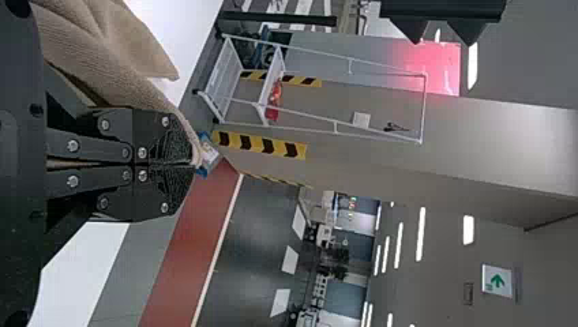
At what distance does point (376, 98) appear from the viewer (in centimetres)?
232.7

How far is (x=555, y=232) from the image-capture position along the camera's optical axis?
217.6 cm

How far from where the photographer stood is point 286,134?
230.2 cm

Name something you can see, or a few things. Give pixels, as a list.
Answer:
- towel (102, 57)

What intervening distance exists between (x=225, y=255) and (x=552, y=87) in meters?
3.537

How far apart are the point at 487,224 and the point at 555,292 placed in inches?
49.26

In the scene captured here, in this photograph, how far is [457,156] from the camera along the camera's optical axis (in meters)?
2.037

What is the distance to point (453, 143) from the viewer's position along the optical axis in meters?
2.078

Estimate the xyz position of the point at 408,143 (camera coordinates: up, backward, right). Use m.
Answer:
(0.133, -2.119, 0.823)

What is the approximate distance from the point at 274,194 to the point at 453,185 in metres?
3.061

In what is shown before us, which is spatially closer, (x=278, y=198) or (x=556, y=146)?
(x=556, y=146)

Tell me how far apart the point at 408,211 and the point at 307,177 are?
6.052 metres

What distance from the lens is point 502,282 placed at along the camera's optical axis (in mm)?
2507

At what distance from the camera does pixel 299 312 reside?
945.4 centimetres

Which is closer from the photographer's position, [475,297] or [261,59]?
[261,59]

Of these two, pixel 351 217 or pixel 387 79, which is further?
pixel 351 217

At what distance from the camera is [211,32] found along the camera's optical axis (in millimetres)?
2167

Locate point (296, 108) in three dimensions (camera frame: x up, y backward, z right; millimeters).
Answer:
(434, -2386, 24)
